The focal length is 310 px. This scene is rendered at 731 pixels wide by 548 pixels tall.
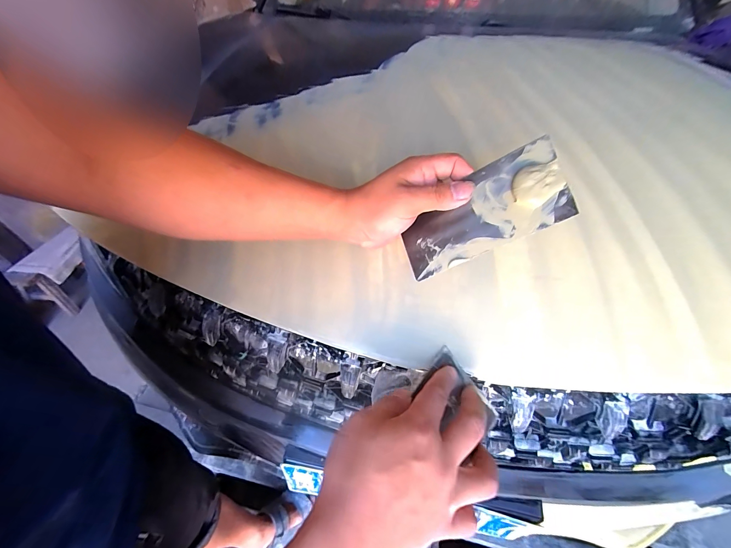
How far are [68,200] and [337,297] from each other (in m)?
0.229

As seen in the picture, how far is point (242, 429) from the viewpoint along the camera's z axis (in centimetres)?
58.9

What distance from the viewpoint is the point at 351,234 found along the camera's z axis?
0.290 metres

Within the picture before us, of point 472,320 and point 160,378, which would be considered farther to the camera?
point 160,378

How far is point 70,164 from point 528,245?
389 millimetres

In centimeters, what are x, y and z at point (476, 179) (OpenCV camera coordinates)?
(9.7, -8.2, 26.8)

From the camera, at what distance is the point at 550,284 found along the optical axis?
0.302 metres

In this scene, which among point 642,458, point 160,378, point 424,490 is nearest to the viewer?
point 424,490

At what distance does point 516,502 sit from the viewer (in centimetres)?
49.1

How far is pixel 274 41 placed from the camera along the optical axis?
44.05 inches

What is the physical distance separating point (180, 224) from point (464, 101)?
0.416 metres

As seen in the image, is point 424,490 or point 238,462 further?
point 238,462

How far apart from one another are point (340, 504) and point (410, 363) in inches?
5.43

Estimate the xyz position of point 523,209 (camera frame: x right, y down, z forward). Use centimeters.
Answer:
(12.3, -5.0, 23.9)

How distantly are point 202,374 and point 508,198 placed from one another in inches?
23.69

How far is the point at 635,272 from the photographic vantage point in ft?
0.998

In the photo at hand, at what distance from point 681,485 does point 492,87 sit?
68.4 cm

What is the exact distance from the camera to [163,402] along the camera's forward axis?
84.3cm

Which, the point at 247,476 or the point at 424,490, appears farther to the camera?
the point at 247,476

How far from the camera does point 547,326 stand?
11.44 inches

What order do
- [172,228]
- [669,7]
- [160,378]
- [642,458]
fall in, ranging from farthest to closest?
[669,7] > [160,378] > [642,458] > [172,228]

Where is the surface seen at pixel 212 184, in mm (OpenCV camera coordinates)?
(-128, -75, 258)

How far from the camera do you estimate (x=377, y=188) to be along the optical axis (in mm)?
269
